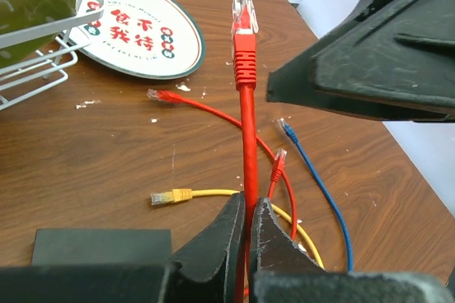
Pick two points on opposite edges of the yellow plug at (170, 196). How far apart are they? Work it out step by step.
True size ≈ 4.1 cm
Edge pixels: (152, 199), (191, 193)
Size in the image = √((191 - 152)² + (199 - 193)²) = 39 px
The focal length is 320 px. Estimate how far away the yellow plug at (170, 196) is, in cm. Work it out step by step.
Distance = focal length × true size / size in the image = 320 × 4.1 / 39 = 33.6 cm
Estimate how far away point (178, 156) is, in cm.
36.4
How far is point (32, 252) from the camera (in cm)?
24.1
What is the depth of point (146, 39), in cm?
43.1
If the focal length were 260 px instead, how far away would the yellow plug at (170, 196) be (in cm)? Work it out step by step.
Distance = focal length × true size / size in the image = 260 × 4.1 / 39 = 27.3 cm
